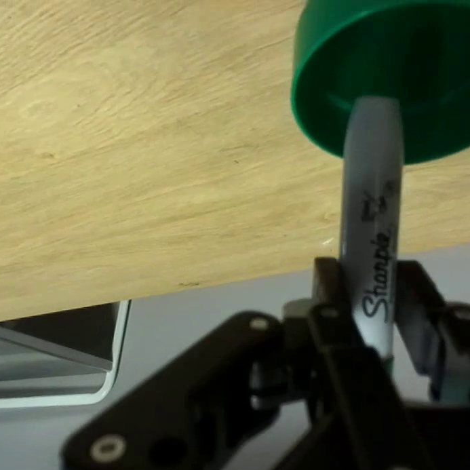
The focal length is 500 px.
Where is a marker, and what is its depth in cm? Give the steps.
Location: (374, 131)
Endpoints: (341, 226), (398, 228)
Apparent size = sqrt((398 - 341)^2 + (228 - 226)^2) = 57 px
Real size: about 1.8 cm
Depth = focal length * real size / apparent size = 500 * 1.8 / 57 = 15.8 cm
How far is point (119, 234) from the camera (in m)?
0.478
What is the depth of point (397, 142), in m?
0.160
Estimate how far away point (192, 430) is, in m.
0.090
